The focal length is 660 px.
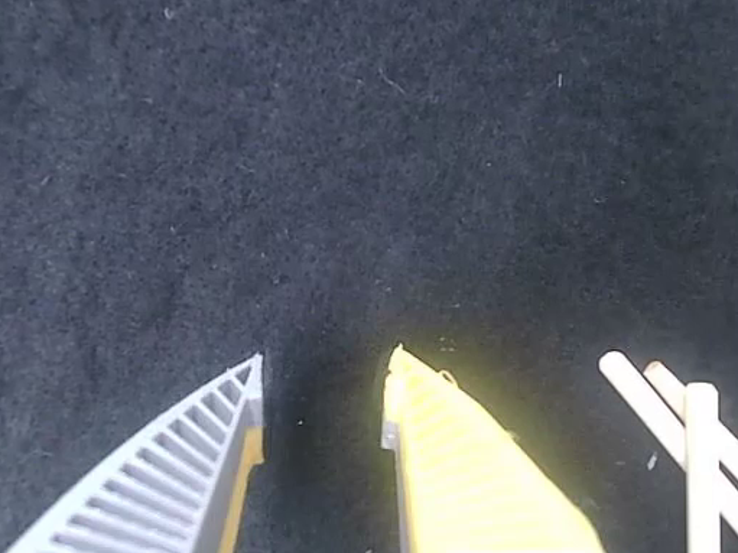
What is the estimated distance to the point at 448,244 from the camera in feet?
0.454

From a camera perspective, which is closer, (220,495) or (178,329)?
(220,495)

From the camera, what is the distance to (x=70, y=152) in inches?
5.13

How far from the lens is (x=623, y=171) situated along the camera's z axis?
0.142m

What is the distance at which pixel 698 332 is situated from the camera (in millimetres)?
144

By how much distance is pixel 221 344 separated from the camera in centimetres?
13.3

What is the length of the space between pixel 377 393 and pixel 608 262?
5.6 centimetres

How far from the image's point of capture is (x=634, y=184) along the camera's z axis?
143mm

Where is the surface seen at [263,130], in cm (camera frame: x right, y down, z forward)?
(-2.2, -3.0, 13.5)

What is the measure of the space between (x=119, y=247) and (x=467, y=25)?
0.085 metres

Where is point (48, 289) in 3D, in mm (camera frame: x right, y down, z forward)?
(-64, 3, 130)

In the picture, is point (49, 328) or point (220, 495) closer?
point (220, 495)

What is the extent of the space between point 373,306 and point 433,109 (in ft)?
0.142

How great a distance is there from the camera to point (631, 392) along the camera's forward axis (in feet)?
0.464

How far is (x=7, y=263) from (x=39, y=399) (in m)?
0.028

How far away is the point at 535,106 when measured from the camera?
14.1 centimetres

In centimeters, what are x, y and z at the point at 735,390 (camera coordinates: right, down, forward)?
(7.8, 2.4, 14.4)

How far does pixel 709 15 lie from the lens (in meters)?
0.144

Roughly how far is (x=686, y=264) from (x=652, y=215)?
0.013 m

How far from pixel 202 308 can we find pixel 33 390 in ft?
0.122

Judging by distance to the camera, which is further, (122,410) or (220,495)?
(122,410)
